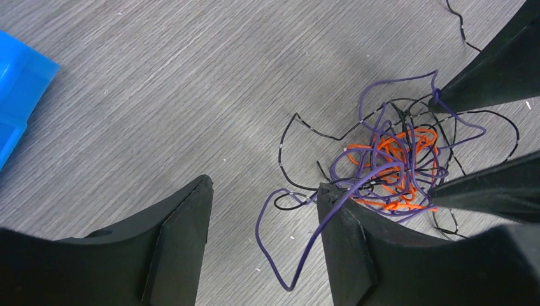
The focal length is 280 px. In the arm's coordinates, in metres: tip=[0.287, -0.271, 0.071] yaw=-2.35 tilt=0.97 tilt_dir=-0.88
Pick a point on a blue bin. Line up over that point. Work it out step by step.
Blue bin: pixel (28, 70)
Going straight down, the gripper lands at: (253, 185)
Offset right in the picture ≈ -0.127 m
Offset up in the picture ≈ 0.062 m
Picture right, in the arm's axes = (cos(yaw), sin(yaw)) = (cos(-2.35), sin(-2.35)) = (-0.703, -0.711)
Picture up, in the arm's axes = (-sin(yaw), cos(yaw)) = (0.711, -0.703)
Move = offset right * picture right + offset up * picture up = -0.127 * (-0.703, -0.711) + 0.062 * (0.711, -0.703) = (0.133, 0.047) m
Goal = tip + move = (0.287, -0.271) + (0.133, 0.047) = (0.420, -0.224) m
Distance to move = sqrt(0.133^2 + 0.047^2) = 0.141 m
Lined up already (within 0.02 m)? 0.141 >= 0.02, so no
